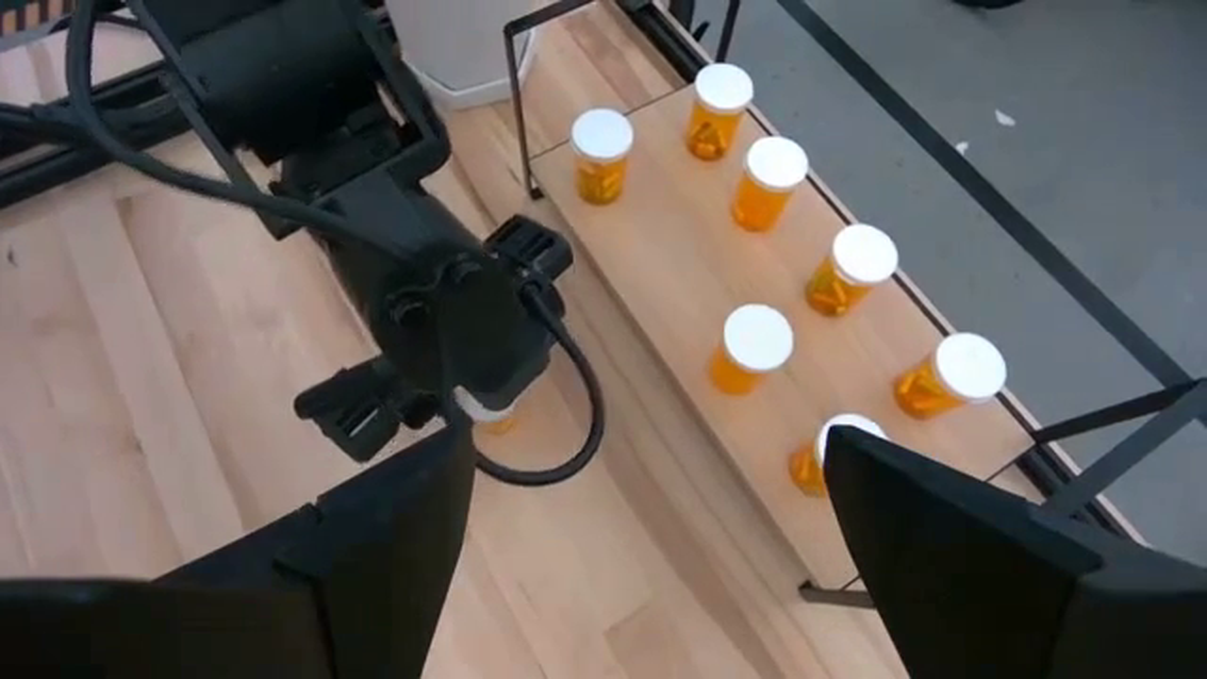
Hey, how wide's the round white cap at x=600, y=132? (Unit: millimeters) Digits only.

44

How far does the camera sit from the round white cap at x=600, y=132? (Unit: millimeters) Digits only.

452

